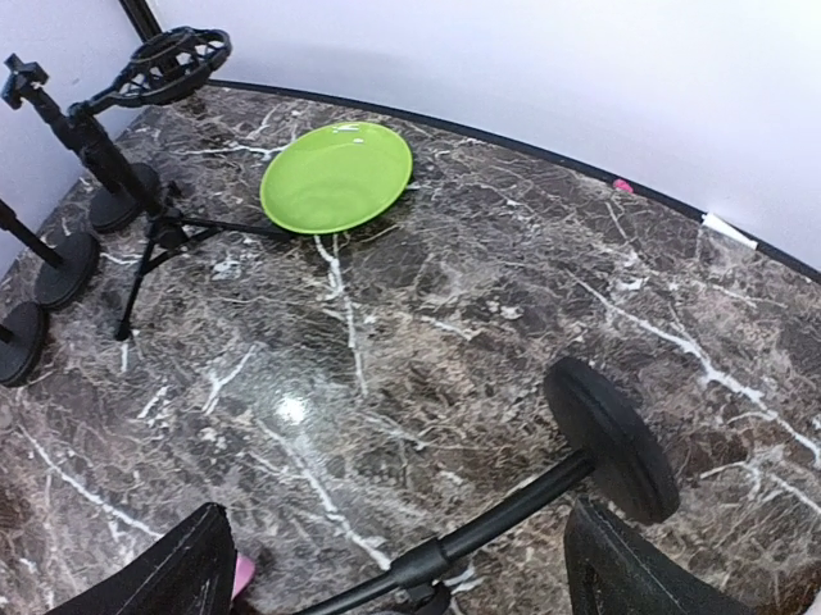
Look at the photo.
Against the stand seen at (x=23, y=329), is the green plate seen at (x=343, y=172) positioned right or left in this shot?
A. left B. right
B
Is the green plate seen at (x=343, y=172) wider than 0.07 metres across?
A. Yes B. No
A
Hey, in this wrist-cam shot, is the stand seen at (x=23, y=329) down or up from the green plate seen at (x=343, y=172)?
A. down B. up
A
